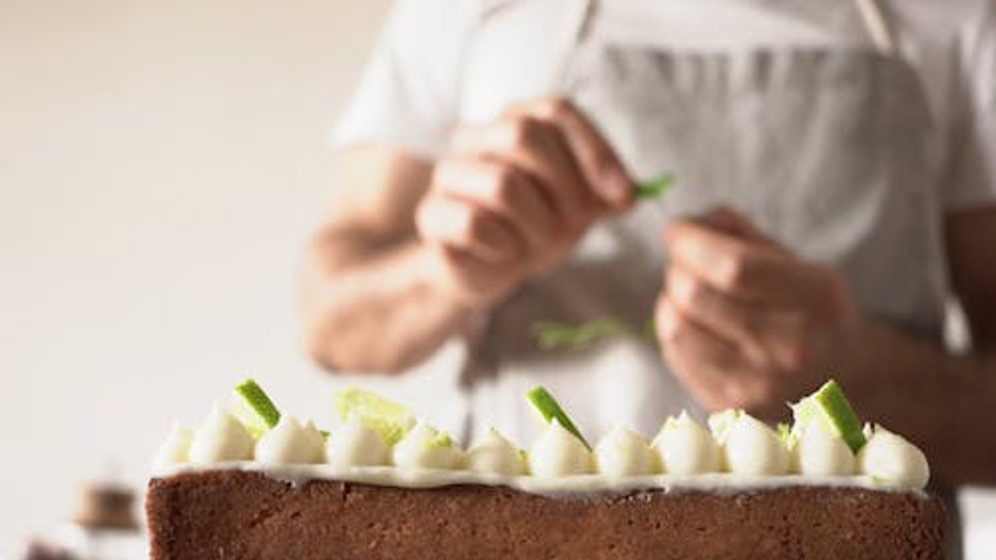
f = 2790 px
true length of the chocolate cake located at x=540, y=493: 24.1 cm.
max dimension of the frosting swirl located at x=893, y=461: 2.2 cm.
